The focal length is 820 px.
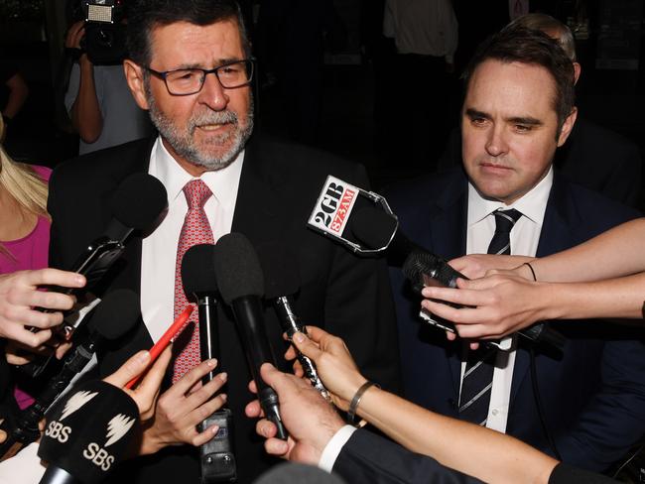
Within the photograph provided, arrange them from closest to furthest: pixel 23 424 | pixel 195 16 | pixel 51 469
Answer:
pixel 51 469, pixel 23 424, pixel 195 16

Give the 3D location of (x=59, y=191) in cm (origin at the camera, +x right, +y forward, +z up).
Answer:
(-78, 243, 15)

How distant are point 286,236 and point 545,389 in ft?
2.80

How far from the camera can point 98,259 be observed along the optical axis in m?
1.82

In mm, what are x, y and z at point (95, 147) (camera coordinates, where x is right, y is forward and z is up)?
(-1134, 4102, 474)

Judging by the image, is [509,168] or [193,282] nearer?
[193,282]

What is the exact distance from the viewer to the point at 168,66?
7.45 ft

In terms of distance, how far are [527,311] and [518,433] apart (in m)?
0.50

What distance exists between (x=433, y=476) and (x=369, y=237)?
657 mm

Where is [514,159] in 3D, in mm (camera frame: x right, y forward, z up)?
(564, 2410, 244)

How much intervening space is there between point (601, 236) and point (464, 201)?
46 centimetres

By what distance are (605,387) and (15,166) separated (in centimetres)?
202

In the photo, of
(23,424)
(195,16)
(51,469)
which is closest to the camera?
(51,469)

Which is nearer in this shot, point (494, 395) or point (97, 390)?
point (97, 390)

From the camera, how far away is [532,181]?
2.45 meters

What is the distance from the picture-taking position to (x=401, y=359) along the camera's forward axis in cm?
254

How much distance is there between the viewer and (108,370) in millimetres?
2281

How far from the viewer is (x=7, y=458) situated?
6.39 feet

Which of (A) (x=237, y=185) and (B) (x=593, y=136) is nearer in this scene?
(A) (x=237, y=185)

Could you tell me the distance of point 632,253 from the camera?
2293 mm

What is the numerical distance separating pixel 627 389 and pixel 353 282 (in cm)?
84

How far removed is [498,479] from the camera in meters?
1.76

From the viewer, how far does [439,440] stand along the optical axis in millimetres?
1817
